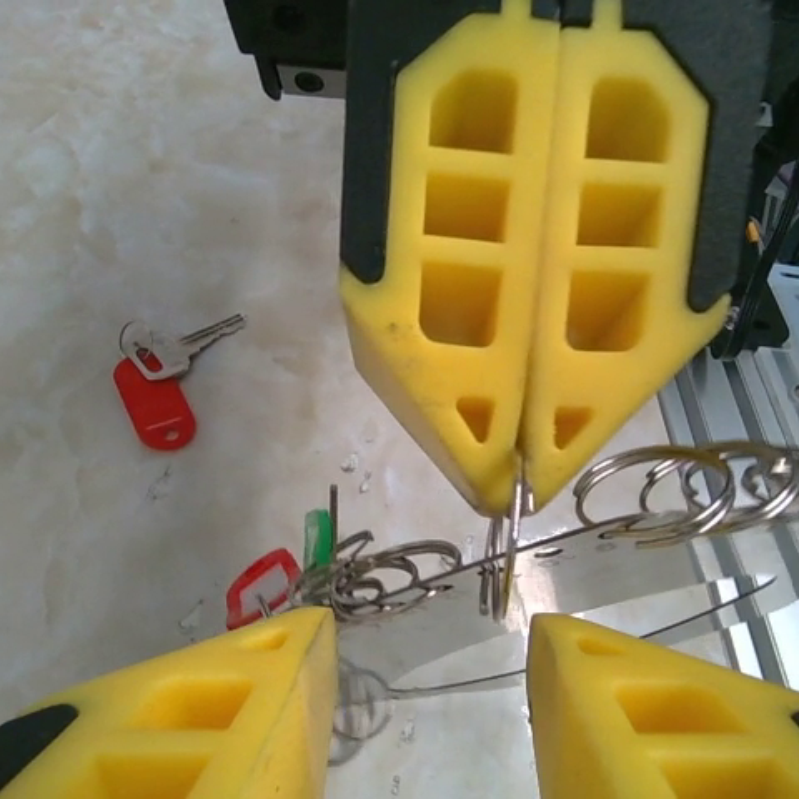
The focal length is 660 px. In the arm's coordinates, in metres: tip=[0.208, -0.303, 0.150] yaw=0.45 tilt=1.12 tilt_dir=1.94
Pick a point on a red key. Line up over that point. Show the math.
Red key: at (160, 411)
Spot straight below the gripper: (358, 782)
Error right in the image ≈ -0.088 m
Error up in the image ≈ 0.125 m
Image right, in the arm's axes = (cos(yaw), sin(yaw)) = (cos(0.45), sin(0.45)) = (0.900, 0.435)
Image up, in the arm's axes = (-sin(yaw), cos(yaw)) = (-0.435, 0.900)
Move = error right × image right + error up × image up = -0.088 × (0.900, 0.435) + 0.125 × (-0.435, 0.900) = (-0.134, 0.074) m
New position = tip + move = (0.208, -0.303) + (-0.134, 0.074) = (0.074, -0.229) m
Distance to move = √((-0.134)² + 0.074²) = 0.153 m
Lined up to begin with (within 0.02 m)? 0.153 ≥ 0.02, so no
